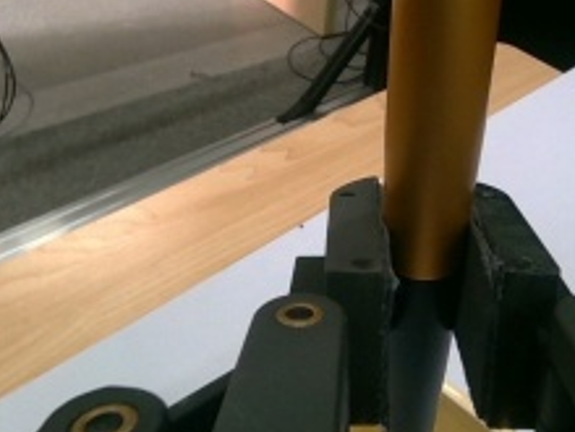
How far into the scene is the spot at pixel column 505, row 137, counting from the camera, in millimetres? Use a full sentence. From where the picture was taken, the spot at pixel column 505, row 137 is about 464 millimetres away.
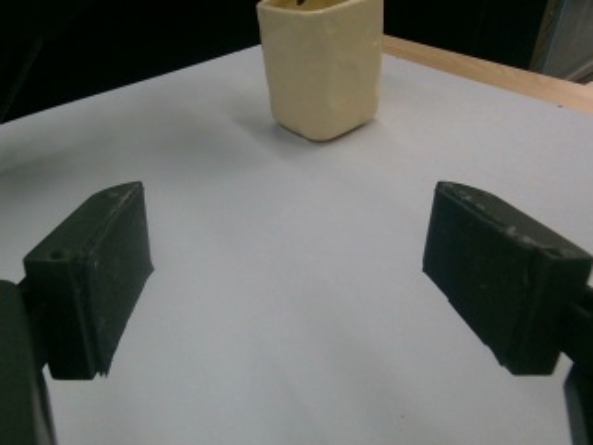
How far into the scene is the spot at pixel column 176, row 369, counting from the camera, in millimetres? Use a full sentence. From where the picture was taken, the spot at pixel column 176, row 369 is about 202 millimetres away.
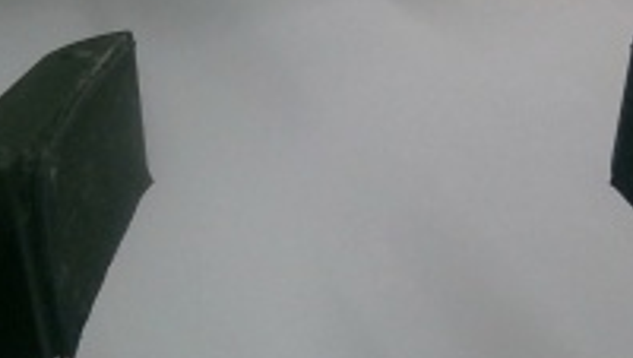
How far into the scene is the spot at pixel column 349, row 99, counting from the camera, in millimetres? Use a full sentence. From where the picture was taken, the spot at pixel column 349, row 99 is about 280 millimetres away.
